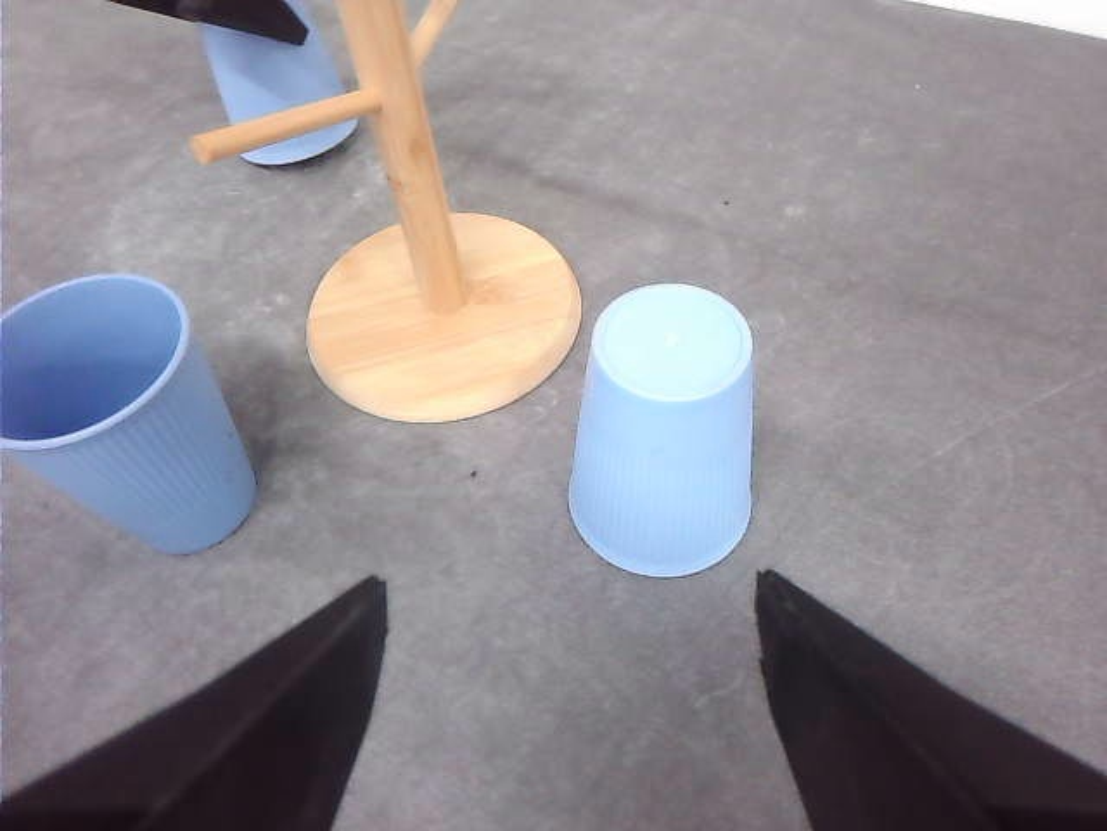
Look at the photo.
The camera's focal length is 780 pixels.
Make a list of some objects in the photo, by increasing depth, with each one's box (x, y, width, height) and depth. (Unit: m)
- blue plastic cup: [569, 284, 183, 293], 0.294 m
- blue plastic cup: [0, 274, 256, 280], 0.343 m
- wooden mug rack: [190, 0, 391, 422], 0.423 m
- blue plastic cup: [201, 0, 155, 166], 0.479 m

